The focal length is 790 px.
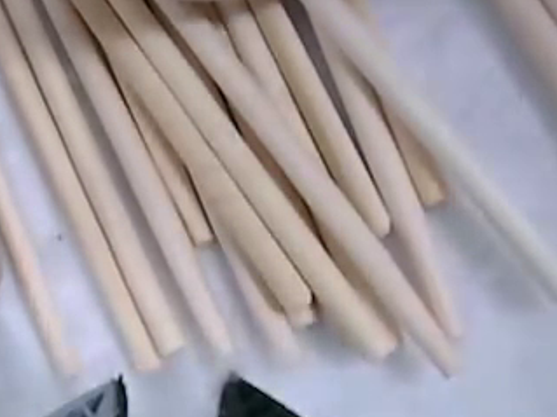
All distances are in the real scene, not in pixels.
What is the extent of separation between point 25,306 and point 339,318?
2.51 inches

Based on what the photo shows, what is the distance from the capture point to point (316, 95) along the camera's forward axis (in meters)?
0.148

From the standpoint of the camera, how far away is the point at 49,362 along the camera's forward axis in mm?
150

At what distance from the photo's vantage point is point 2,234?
15.6 centimetres

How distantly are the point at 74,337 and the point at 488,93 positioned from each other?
90 mm

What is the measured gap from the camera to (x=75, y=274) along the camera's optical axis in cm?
15.5

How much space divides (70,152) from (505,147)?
0.271ft

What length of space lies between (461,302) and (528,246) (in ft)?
0.048

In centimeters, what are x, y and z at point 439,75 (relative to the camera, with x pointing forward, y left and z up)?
(14.9, -2.8, 2.4)

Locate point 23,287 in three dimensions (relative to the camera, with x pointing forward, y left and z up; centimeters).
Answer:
(15.3, 5.1, -1.6)

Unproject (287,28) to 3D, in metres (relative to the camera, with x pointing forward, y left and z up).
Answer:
(0.151, -0.001, 0.033)

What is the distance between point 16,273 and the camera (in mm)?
155

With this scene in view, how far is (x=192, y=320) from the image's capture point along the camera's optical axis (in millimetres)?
150

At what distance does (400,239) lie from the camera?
14.4 cm

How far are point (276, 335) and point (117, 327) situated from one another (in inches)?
1.26

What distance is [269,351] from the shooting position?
0.146m

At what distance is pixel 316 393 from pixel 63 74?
82 millimetres

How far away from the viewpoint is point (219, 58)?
150mm
